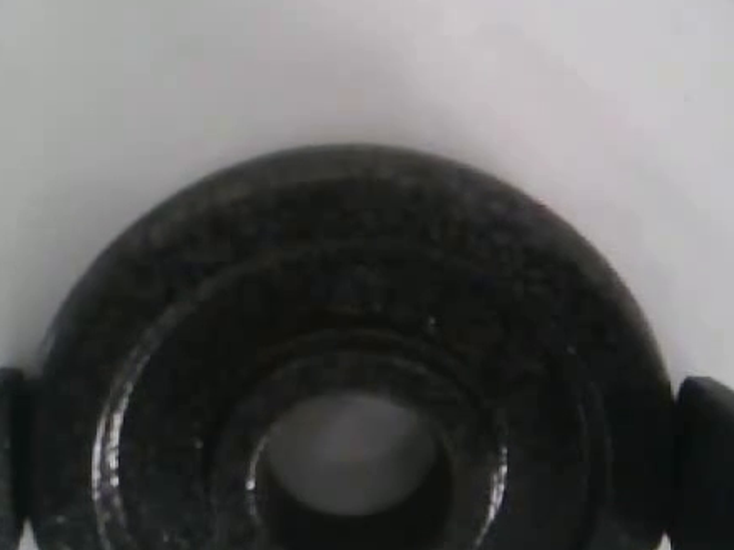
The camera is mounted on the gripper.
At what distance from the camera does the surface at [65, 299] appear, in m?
Around 0.112 m.

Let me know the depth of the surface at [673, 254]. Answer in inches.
Maybe 4.5 in.

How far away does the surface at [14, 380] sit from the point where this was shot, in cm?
That's 11.2 cm.

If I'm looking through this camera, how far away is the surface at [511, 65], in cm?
Looks like 10.5 cm.

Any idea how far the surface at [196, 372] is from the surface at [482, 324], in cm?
Somewhere around 3.8 cm.

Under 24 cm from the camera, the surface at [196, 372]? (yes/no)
Yes

